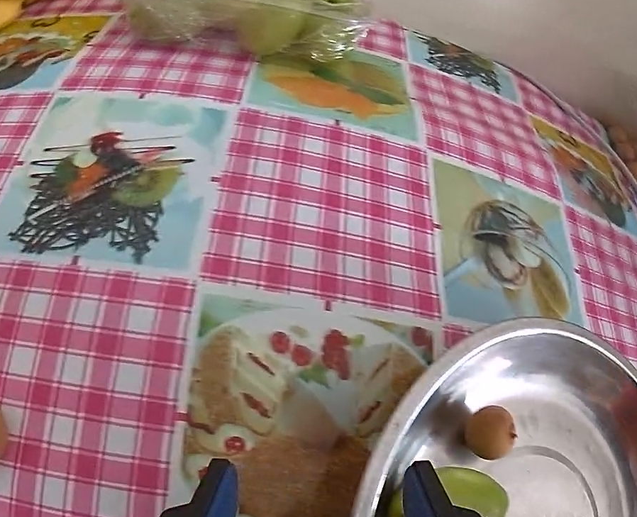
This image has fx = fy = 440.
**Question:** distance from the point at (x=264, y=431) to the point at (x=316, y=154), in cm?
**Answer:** 16.0 centimetres.

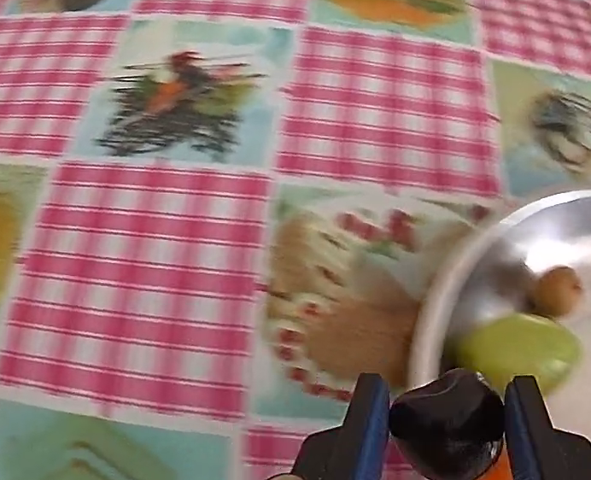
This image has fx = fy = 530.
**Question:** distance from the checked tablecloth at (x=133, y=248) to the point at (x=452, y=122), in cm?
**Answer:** 19.1 centimetres.

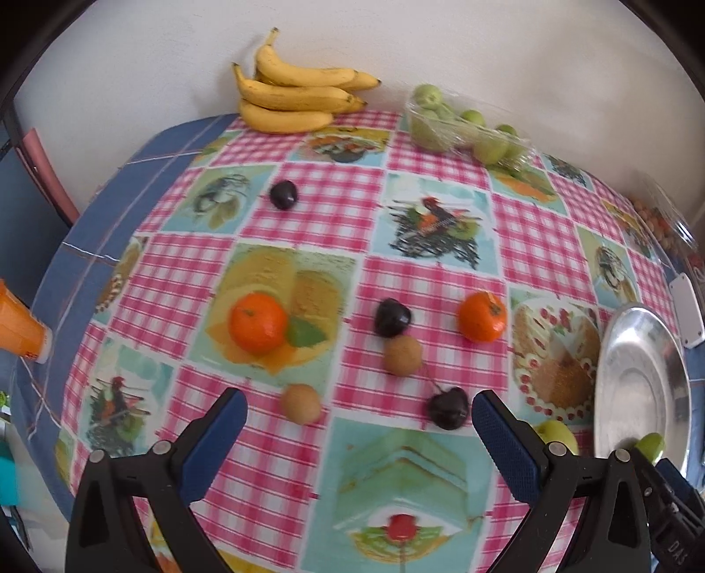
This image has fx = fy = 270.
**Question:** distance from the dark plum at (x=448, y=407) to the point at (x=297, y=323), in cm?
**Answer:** 12.0 centimetres.

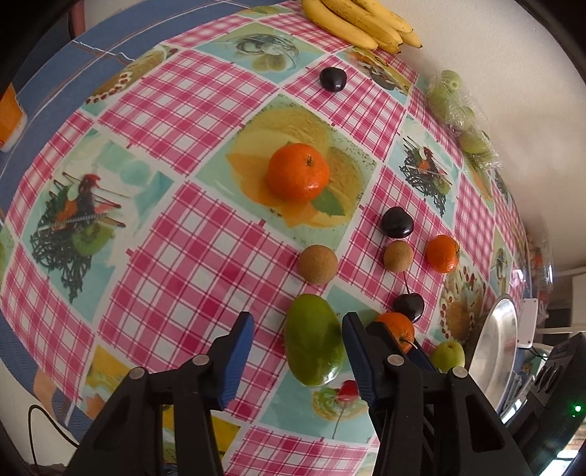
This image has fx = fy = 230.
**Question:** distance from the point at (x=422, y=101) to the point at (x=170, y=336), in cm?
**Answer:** 43.2 centimetres.

